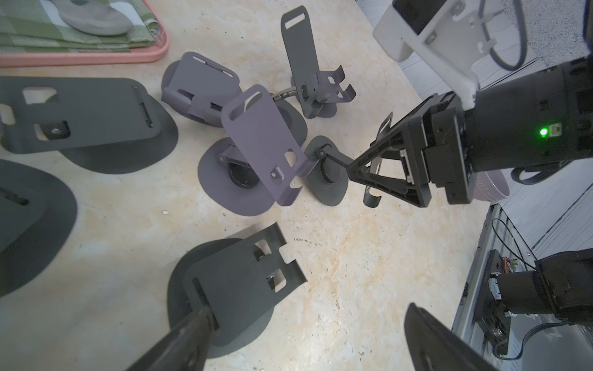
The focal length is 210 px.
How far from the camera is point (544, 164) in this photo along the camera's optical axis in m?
0.129

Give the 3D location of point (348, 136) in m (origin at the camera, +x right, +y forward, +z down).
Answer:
(0.075, 0.340, -0.092)

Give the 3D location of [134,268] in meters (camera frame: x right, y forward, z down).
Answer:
(-0.119, 0.145, 0.047)

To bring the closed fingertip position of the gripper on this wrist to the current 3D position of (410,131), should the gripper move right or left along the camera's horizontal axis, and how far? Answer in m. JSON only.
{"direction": "right", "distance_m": 0.072}

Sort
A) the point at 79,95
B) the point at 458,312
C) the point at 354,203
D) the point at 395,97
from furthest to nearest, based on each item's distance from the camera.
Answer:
the point at 395,97
the point at 458,312
the point at 354,203
the point at 79,95

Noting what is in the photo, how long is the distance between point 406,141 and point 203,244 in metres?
0.174

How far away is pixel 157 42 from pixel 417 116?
25.5 cm

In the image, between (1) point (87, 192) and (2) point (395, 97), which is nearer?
(1) point (87, 192)

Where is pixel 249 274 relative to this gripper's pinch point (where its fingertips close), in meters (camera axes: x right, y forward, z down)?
(-0.043, 0.071, 0.008)

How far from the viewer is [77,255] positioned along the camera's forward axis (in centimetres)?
13.3

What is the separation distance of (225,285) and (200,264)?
0.023 meters

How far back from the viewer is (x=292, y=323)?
7.31 inches

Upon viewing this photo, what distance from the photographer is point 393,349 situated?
0.231 metres

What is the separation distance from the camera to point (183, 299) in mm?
152

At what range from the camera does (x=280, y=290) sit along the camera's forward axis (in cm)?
17.4

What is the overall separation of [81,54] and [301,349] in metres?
0.294

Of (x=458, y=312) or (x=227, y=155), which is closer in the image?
(x=227, y=155)

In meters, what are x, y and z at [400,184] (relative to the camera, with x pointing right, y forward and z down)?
(0.081, 0.174, -0.009)

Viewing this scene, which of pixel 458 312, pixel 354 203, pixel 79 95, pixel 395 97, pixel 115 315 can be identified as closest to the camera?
pixel 115 315

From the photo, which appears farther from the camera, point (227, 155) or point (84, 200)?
point (227, 155)

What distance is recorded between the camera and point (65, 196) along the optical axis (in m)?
0.140

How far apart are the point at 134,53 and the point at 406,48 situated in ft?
0.770

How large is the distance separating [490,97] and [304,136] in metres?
0.192

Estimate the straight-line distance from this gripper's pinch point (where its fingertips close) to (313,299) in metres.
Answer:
0.118

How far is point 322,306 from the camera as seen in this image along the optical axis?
0.206 m

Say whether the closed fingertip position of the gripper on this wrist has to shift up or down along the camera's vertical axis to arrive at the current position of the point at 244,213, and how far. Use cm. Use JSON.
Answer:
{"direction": "up", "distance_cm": 3.5}

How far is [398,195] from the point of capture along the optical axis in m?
0.176
